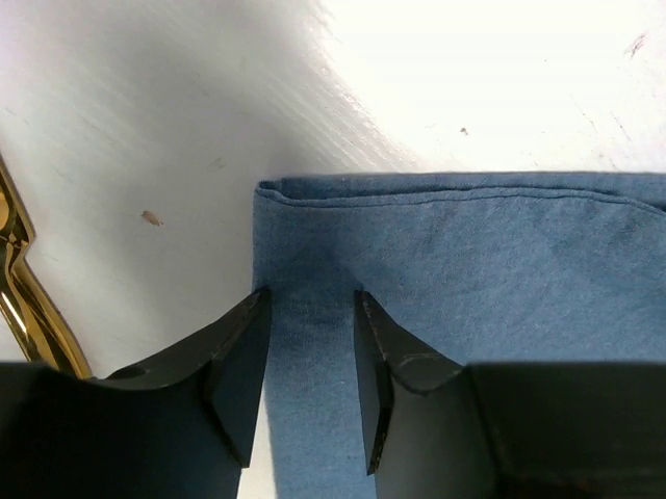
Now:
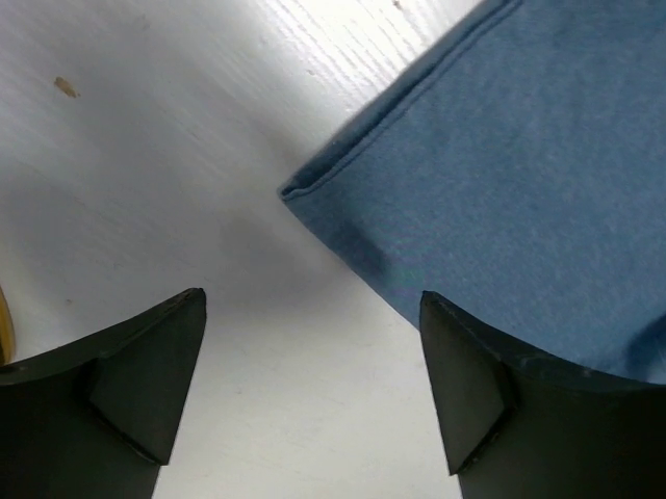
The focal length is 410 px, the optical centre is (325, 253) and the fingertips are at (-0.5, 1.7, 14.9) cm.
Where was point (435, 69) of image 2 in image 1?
[469, 190]
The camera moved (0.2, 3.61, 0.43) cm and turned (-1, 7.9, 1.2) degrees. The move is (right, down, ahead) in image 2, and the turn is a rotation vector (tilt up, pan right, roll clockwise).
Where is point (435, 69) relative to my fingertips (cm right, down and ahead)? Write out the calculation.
Match in image 1: (469, 190)
Lens distortion: small
With the camera's turn undone = (469, 190) rotated by (1, -7.9, -1.2) degrees = (407, 183)
Disparity in y = 183 - 69 = 114 px
Pixels from centre = 183 - 253 = -70 px
Depth = (focal length · move down - pixels from centre · move ahead) / disparity = (410 · 3.61 - (-70) · 0.43) / 114 = (1480.1 - (-30.1)) / 114 = 1510.2 / 114 = 13.2 cm
Right of the camera = (x - centre x) · depth / focal length = (435 - 325) · 13.2 / 410 = 3.5 cm
Down from the camera = (y - centre y) · depth / focal length = (69 - 253) · 13.2 / 410 = -5.9 cm
Offset = (right, down, depth) - fingertips = (3.5, -5.9, 13.2) - (-0.5, 1.7, 14.9) = (4.0, -7.6, -1.7) cm
Between the fingers? no
